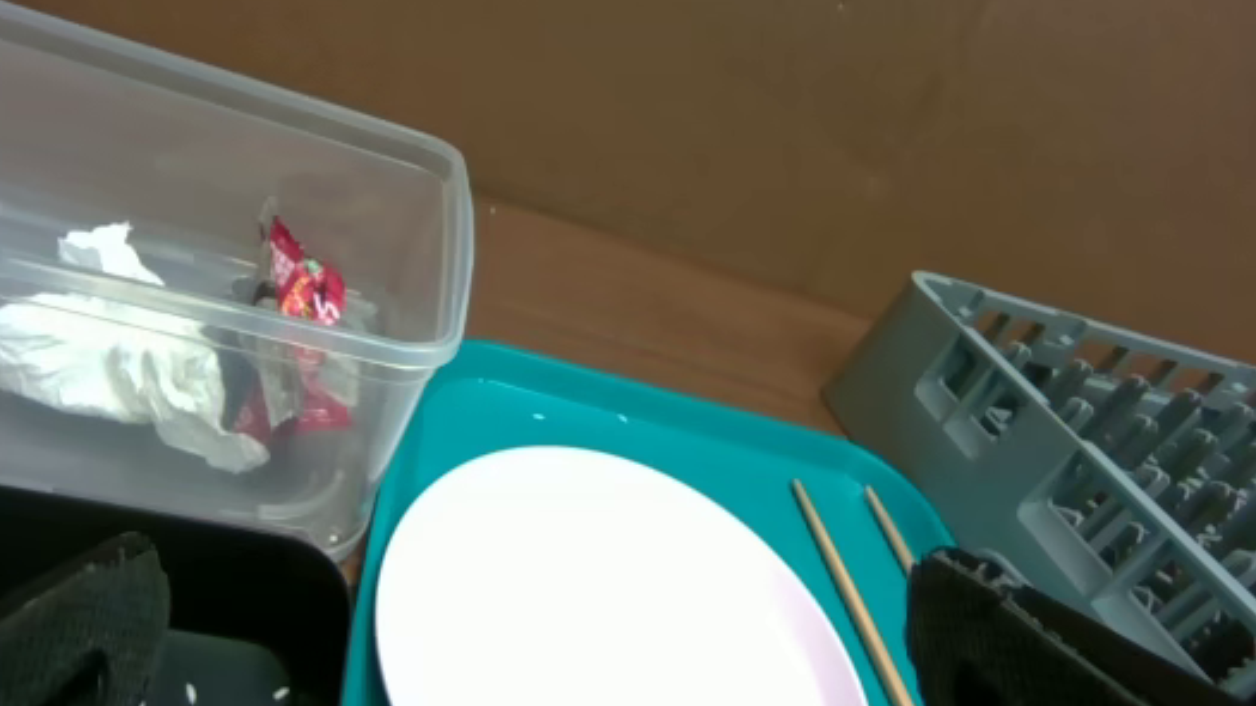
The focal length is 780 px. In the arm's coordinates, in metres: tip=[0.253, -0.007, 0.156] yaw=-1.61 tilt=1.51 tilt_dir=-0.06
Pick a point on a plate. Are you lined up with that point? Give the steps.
Plate: at (589, 604)
Where the gripper would land, going straight down: below the image
Gap right in the image ≈ 0.081 m
Gap up in the image ≈ 0.137 m
Image right, in the arm's axes = (cos(yaw), sin(yaw)) = (cos(-1.61), sin(-1.61)) = (-0.039, -0.999)
Image up, in the arm's axes = (-sin(yaw), cos(yaw)) = (0.999, -0.039)
Move = gap right × image right + gap up × image up = 0.081 × (-0.039, -0.999) + 0.137 × (0.999, -0.039) = (0.134, -0.086) m
New position = tip + move = (0.253, -0.007) + (0.134, -0.086) = (0.387, -0.093) m
Distance to move = √(0.134² + (-0.086)²) = 0.159 m
Lined up (within 0.02 m)? 0.159 ≥ 0.02, so no
